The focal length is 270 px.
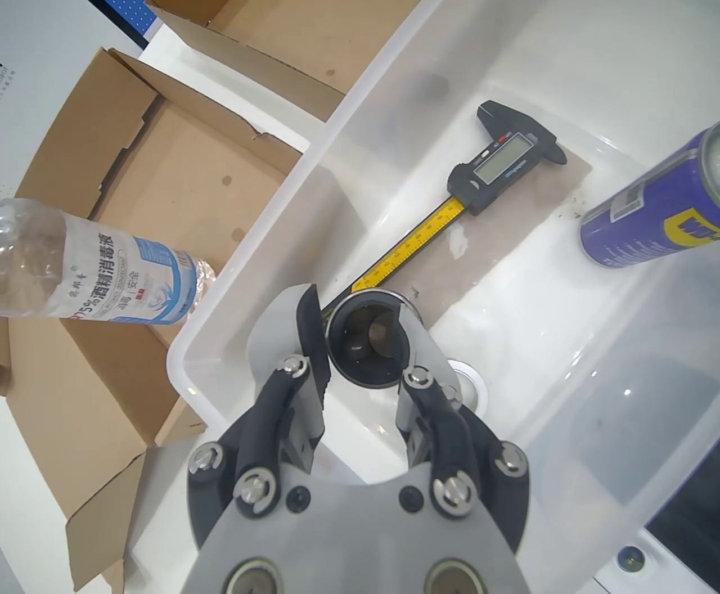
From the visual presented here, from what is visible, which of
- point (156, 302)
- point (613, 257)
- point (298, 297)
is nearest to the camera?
point (298, 297)

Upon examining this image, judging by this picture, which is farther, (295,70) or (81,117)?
(81,117)

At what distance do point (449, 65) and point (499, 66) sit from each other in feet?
0.283

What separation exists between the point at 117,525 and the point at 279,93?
15.46 inches

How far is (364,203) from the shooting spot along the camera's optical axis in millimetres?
186

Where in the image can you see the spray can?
[652, 218]

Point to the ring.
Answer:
[471,375]

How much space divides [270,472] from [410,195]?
20.2 cm

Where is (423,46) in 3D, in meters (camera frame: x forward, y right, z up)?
(0.124, 0.034, 0.128)

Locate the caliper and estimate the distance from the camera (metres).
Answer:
(495, 167), 0.177 metres

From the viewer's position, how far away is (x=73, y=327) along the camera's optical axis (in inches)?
8.39

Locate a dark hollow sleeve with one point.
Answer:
(364,360)

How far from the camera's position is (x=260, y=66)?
205mm

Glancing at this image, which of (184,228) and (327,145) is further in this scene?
(184,228)

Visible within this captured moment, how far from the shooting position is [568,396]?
17.0 centimetres

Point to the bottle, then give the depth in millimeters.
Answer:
(96, 268), 149 millimeters

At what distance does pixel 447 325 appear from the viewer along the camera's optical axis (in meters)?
0.193

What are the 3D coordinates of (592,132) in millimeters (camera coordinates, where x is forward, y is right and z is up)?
(177, 169, 126)

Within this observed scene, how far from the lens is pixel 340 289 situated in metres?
0.215

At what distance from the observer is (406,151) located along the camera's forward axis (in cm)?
18.4

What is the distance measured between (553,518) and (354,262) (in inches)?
8.83

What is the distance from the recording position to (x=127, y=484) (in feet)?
0.576

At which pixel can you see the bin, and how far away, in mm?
(314, 152), 123 mm
